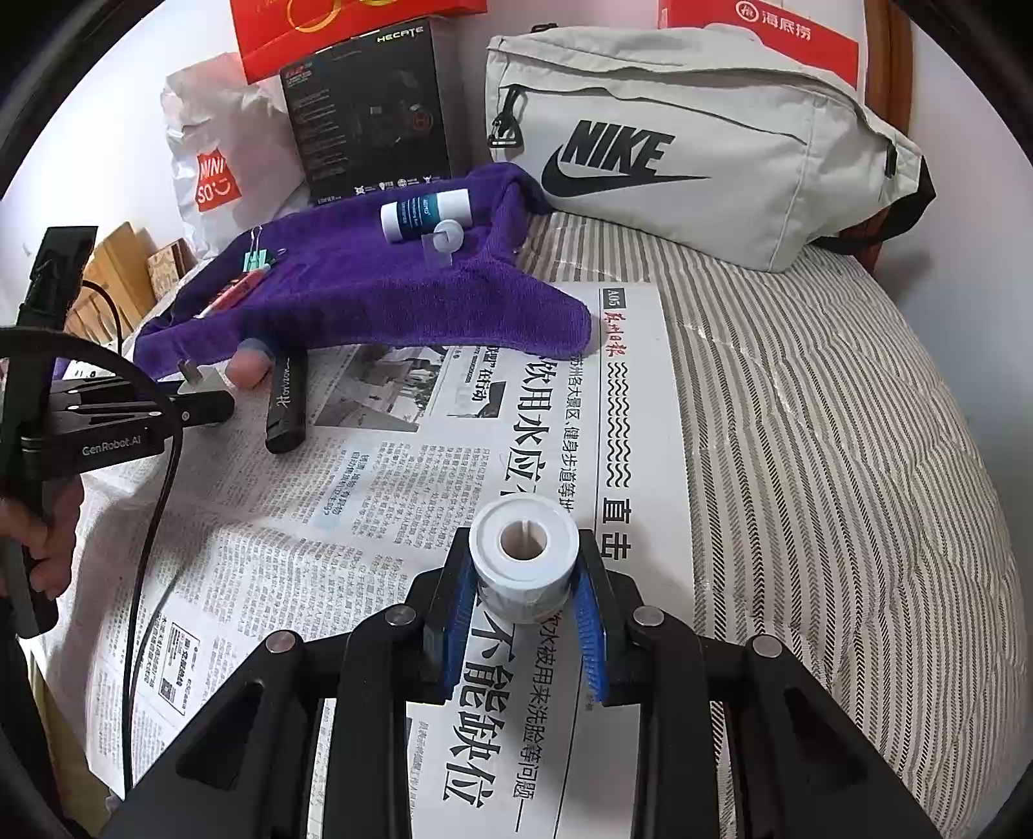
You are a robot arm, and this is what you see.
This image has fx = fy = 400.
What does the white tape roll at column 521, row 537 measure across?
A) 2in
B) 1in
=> B) 1in
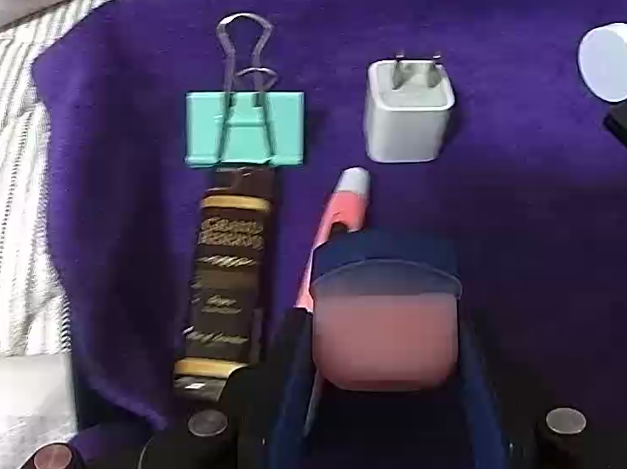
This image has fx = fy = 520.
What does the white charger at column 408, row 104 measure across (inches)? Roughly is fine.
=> 1in
